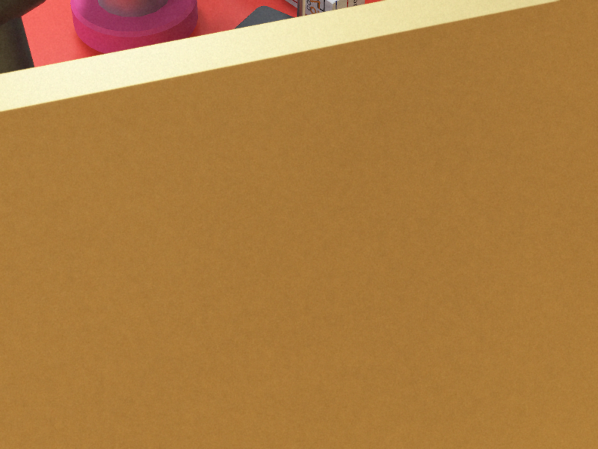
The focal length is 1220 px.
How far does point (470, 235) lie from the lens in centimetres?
57.0

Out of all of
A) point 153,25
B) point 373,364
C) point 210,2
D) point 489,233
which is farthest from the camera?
point 210,2

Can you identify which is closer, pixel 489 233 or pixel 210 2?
pixel 489 233

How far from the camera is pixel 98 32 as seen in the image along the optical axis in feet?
4.20

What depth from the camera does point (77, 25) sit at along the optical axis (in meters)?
1.31

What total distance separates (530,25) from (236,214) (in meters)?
0.14

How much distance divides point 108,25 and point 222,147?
0.84 metres

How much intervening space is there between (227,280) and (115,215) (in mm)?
72

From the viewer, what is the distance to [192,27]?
1.32 meters

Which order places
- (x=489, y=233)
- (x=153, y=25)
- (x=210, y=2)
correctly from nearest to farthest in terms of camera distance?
(x=489, y=233) → (x=153, y=25) → (x=210, y=2)

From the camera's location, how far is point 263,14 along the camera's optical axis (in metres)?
1.34

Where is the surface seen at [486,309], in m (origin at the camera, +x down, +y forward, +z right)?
(0.043, 0.618, 0.095)

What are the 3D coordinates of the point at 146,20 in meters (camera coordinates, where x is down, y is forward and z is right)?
(-0.215, 1.288, -0.160)

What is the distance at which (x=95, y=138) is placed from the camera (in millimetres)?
454

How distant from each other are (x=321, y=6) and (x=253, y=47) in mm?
882

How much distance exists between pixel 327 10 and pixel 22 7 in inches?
26.87

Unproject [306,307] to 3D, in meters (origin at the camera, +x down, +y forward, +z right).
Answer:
(0.039, 0.570, 0.004)

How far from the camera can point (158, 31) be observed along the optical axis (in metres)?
1.28

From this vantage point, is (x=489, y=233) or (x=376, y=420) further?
(x=376, y=420)

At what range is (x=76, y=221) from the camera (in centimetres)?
48.2

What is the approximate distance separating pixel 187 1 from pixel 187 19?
0.073ft

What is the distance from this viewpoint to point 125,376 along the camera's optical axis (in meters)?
0.56

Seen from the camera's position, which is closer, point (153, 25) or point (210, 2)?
point (153, 25)
